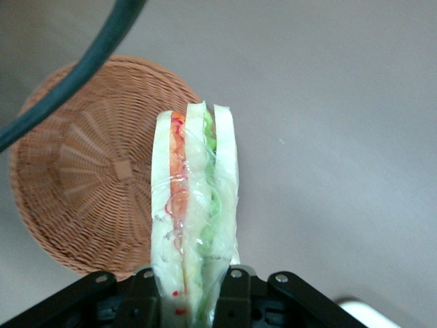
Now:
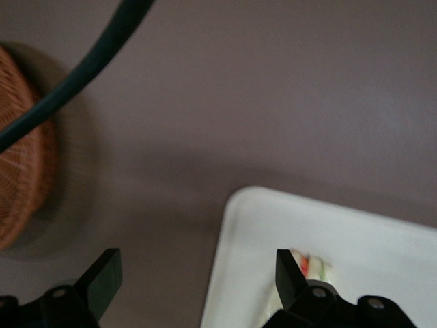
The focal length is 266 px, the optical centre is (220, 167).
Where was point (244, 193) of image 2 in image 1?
[352, 305]
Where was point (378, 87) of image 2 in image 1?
out of view
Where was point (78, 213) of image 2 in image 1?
hidden
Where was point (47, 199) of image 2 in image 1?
hidden
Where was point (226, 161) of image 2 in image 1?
[345, 274]
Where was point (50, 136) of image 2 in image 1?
hidden
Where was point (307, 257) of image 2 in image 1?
out of view
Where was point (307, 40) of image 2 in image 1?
out of view
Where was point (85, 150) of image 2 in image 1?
hidden
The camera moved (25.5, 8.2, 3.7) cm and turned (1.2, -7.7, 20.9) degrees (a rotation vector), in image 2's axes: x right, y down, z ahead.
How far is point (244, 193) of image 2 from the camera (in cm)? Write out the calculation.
In image 1: (352, 305)
Lens distortion: small
Without the rotation = (352, 305) rotated by (-1.2, 7.7, -20.9) degrees = (449, 256)
Shift in x = 449 - 244 = 205 px
Pixels from centre = 449 - 220 = 229 px
Depth = (focal length * move right - pixels from centre * move ahead) / shift = (266 * 25.5 - 229 * 3.7) / 205 = (6783 - 847.3) / 205 = 5935.7 / 205 = 29.0 cm
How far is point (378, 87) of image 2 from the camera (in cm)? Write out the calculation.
In image 1: out of view, so can't triangulate
Estimated depth: about 25.6 cm
